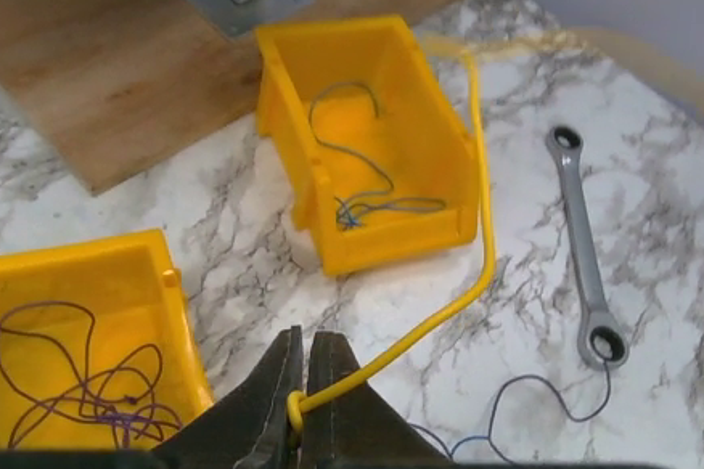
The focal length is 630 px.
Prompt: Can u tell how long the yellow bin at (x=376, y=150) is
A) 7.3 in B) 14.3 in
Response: A) 7.3 in

